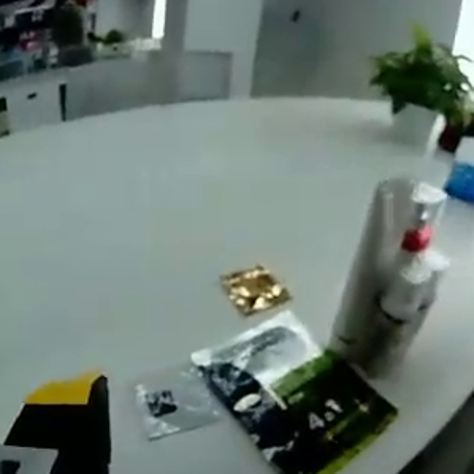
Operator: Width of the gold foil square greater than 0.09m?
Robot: no
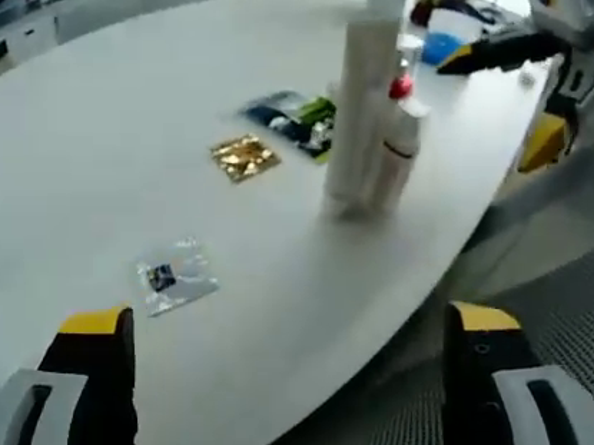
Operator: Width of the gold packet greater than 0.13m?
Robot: no
